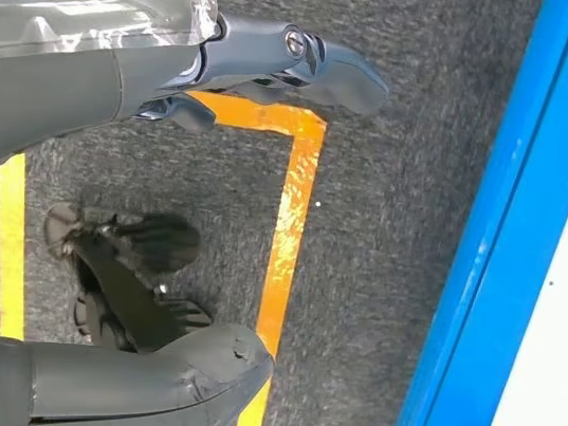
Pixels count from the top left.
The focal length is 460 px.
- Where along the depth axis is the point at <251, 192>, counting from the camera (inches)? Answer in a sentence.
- The point at <251, 192> has a depth from the camera of 10.8 inches.
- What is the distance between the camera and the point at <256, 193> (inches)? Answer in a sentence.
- The estimated depth of the point at <256, 193> from the camera is 10.8 inches.
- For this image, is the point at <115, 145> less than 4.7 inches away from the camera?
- no
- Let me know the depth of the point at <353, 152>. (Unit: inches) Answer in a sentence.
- The z-distance from the camera to the point at <353, 152> is 10.6 inches.
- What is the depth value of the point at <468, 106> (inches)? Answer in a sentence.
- The point at <468, 106> has a depth from the camera of 10.4 inches.
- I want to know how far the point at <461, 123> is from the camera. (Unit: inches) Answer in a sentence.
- The estimated depth of the point at <461, 123> from the camera is 10.6 inches.
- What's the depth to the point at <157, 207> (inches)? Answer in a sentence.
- The range from the camera to the point at <157, 207> is 10.8 inches.
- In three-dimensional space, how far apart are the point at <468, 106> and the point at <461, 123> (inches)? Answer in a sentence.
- distance from the point at <468, 106> to the point at <461, 123> is roughly 0.4 inches
